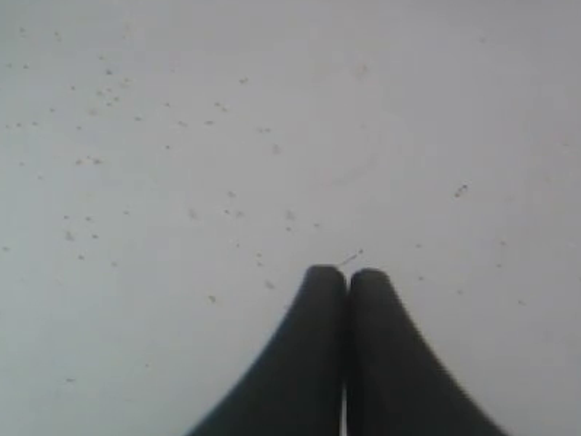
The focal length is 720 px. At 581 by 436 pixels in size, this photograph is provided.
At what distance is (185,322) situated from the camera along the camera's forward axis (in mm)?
370

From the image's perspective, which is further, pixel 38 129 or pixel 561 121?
pixel 38 129

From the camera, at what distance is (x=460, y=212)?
14.07 inches

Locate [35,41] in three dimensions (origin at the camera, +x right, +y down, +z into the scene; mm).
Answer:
(-139, -97, 404)

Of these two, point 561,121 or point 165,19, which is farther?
point 165,19

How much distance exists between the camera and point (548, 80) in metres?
0.361

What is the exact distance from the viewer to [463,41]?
1.217 feet

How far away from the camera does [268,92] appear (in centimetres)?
38.2

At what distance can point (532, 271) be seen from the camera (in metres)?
0.348

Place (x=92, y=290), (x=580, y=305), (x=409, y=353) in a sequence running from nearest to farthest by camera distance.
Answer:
(x=409, y=353), (x=580, y=305), (x=92, y=290)

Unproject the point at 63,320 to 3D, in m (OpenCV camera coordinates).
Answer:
(-0.113, 0.050, 0.379)

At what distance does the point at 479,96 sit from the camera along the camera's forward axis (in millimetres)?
365

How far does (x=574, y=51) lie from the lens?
36.1cm

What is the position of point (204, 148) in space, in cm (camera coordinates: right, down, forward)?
(-4.5, -3.7, 38.2)

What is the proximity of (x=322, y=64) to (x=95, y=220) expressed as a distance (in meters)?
0.143

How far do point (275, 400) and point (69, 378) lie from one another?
318mm

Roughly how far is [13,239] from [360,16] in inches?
8.47

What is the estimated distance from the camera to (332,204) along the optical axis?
1.207 feet

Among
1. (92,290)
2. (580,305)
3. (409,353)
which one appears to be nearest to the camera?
(409,353)

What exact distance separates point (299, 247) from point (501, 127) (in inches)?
4.77

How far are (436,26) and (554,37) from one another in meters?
0.062

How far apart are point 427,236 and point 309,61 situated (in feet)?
0.370

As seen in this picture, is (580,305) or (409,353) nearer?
(409,353)
